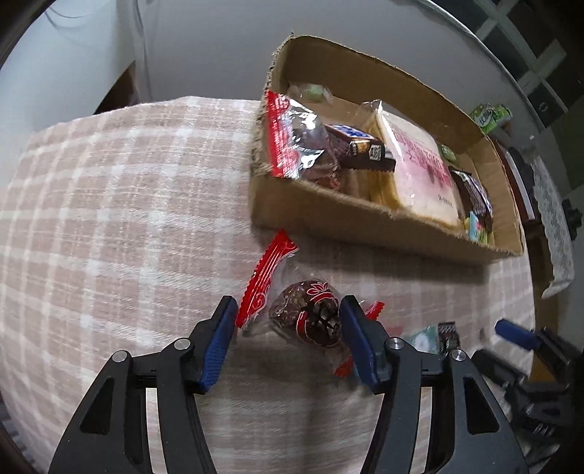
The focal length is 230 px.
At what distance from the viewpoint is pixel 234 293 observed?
0.425 ft

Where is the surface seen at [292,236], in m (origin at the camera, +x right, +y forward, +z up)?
(0.003, 0.147, 0.004)

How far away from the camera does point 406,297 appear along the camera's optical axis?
0.504 feet

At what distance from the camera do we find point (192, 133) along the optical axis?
0.155 m

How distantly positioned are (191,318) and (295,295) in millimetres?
64

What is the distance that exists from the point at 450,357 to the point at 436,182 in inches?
5.42

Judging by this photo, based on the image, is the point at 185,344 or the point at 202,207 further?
the point at 202,207

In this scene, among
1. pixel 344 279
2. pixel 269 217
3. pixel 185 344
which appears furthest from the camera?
pixel 344 279

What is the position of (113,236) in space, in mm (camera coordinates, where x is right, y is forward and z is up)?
(-119, 120, 4)

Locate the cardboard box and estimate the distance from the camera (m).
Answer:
(329,215), 0.106 m

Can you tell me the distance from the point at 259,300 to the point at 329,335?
0.138 feet

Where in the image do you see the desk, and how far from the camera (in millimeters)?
(110, 219), 122 millimeters

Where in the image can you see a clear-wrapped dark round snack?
[310, 317]

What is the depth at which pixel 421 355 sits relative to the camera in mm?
71

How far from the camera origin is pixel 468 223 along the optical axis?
0.163m

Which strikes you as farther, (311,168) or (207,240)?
(207,240)

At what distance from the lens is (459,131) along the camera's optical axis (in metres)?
0.192

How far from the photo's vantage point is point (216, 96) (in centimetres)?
54.6

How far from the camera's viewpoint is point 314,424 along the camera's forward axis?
11.2cm

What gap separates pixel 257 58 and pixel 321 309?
616 millimetres
